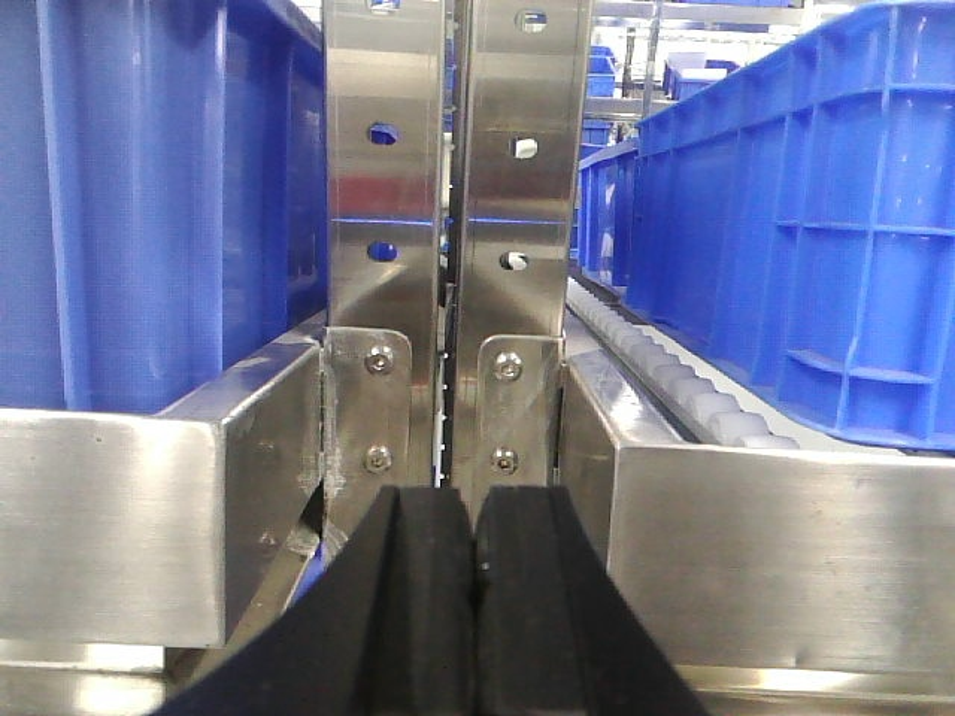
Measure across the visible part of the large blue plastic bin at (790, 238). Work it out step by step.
Actual size: about 16.7 cm
Endpoints: (790, 44), (790, 413)
Size in the image = 413 - 44 = 369 px
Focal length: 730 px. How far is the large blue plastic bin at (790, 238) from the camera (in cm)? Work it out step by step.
Depth = focal length * actual size / size in the image = 730 * 16.7 / 369 = 33.0 cm
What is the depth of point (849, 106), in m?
0.28
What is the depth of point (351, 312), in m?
0.32
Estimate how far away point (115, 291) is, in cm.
25.3
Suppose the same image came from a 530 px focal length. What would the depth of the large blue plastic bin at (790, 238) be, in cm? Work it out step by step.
Depth = focal length * actual size / size in the image = 530 * 16.7 / 369 = 24.0 cm
